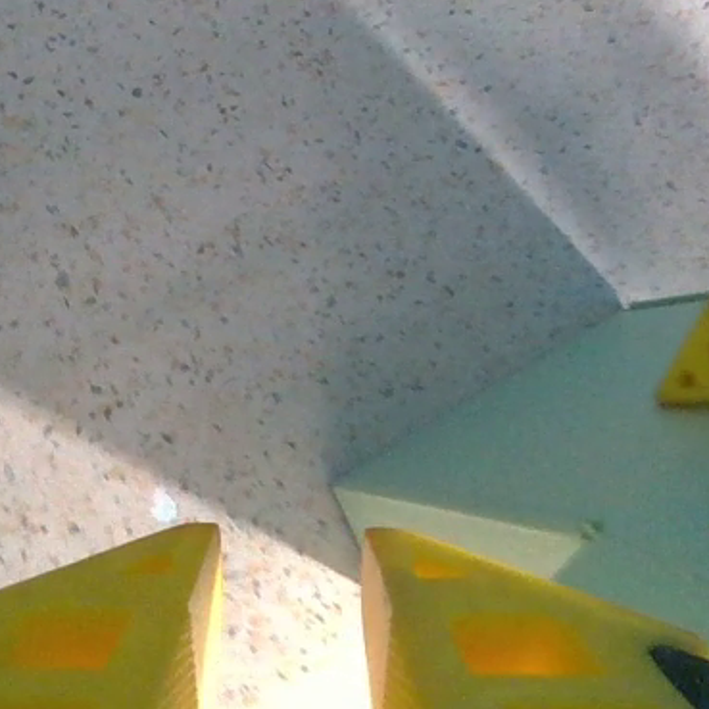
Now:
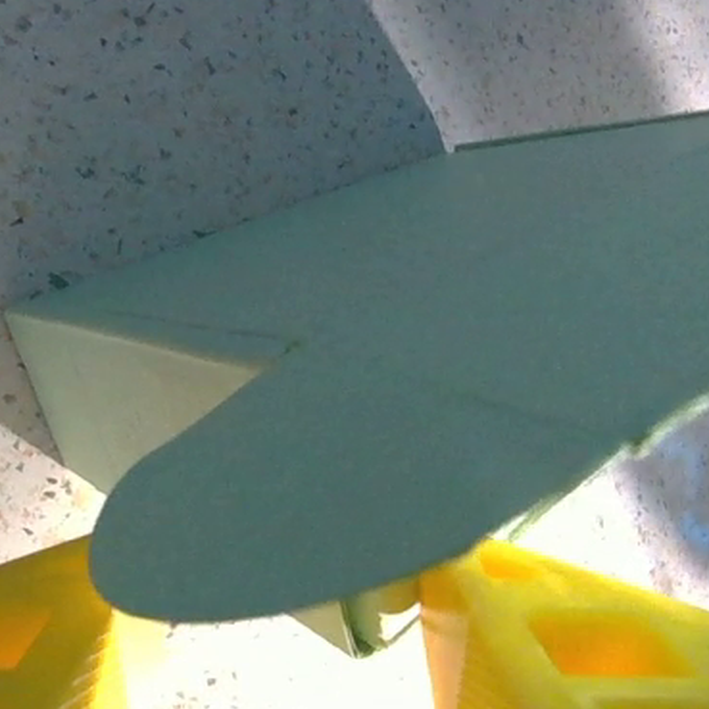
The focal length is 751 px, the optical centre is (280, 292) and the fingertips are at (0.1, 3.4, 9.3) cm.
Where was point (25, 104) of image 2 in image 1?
[342, 356]
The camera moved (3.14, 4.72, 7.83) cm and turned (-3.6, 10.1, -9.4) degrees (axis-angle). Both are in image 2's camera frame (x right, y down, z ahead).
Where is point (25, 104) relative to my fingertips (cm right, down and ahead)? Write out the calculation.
In image 1: (342, 356)
Lens distortion: small
With the camera's turn undone = (342, 356) rotated by (3.6, -10.1, 9.4) degrees = (202, 307)
Shift in y = 307 − 104 = 203 px
Pixels from centre = 307 − 292 = 15 px
Depth = (focal length × move down − pixels from centre × move ahead) / shift = (751 × 4.72 − 15 × 7.83) / 203 = (3544.72 − 117.45) / 203 = 3427.27 / 203 = 16.9 cm
Right of the camera = (x − centre x) × depth / focal length = (25 − 280) × 16.9 / 751 = -5.7 cm
Down from the camera = (y − centre y) × depth / focal length = (104 − 292) × 16.9 / 751 = -4.2 cm
From the fingertips = (right, down, depth) − fingertips = (-5.7, -4.2, 16.9) − (0.1, 3.4, 9.3) = (-5.8, -7.6, 7.6) cm
Between the fingers? no
